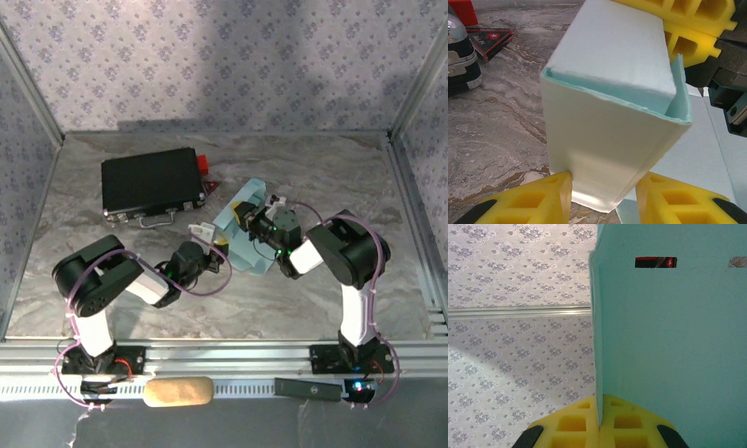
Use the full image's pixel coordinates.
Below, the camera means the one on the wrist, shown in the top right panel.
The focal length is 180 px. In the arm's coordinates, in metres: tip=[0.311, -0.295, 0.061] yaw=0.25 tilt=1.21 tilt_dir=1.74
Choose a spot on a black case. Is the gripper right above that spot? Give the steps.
Black case: at (458, 65)
Going straight down, the gripper lands at: (602, 181)
Gap right in the image ≈ -0.112 m
Gap up in the image ≈ 0.083 m
Image right, in the arm's axes = (cos(yaw), sin(yaw)) = (cos(0.25), sin(0.25)) = (0.969, 0.247)
Image up, in the arm's axes = (-sin(yaw), cos(yaw)) = (-0.247, 0.969)
Move = gap right · image right + gap up · image up = -0.112 · (0.969, 0.247) + 0.083 · (-0.247, 0.969) = (-0.129, 0.053) m
Target = tip + move = (0.311, -0.295) + (-0.129, 0.053) = (0.182, -0.242) m
Distance to move = √((-0.129)² + 0.053²) = 0.139 m
Lined up (within 0.02 m)? 0.139 ≥ 0.02, so no
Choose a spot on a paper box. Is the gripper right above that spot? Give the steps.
Paper box: at (606, 117)
Going straight down, the gripper lands at: (602, 181)
Gap right in the image ≈ -0.008 m, ignoring height (the point only appears right of the landing spot because of the viewpoint)
Gap up in the image ≈ 0.000 m
Image right, in the arm's axes = (cos(yaw), sin(yaw)) = (cos(0.25), sin(0.25)) = (0.969, 0.247)
Image up, in the arm's axes = (-sin(yaw), cos(yaw)) = (-0.247, 0.969)
Move = gap right · image right + gap up · image up = -0.008 · (0.969, 0.247) + 0.000 · (-0.247, 0.969) = (-0.008, -0.002) m
Target = tip + move = (0.311, -0.295) + (-0.008, -0.002) = (0.303, -0.297) m
Distance to move = √((-0.008)² + (-0.002)²) = 0.008 m
Lined up (within 0.02 m)? 0.008 < 0.02, so yes
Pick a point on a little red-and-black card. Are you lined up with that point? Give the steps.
Little red-and-black card: at (492, 39)
Going straight down, the gripper lands at: (602, 181)
Gap right in the image ≈ -0.127 m
Gap up in the image ≈ 0.171 m
Image right, in the arm's axes = (cos(yaw), sin(yaw)) = (cos(0.25), sin(0.25)) = (0.969, 0.247)
Image up, in the arm's axes = (-sin(yaw), cos(yaw)) = (-0.247, 0.969)
Move = gap right · image right + gap up · image up = -0.127 · (0.969, 0.247) + 0.171 · (-0.247, 0.969) = (-0.165, 0.134) m
Target = tip + move = (0.311, -0.295) + (-0.165, 0.134) = (0.146, -0.161) m
Distance to move = √((-0.165)² + 0.134²) = 0.213 m
Lined up (within 0.02 m)? 0.213 ≥ 0.02, so no
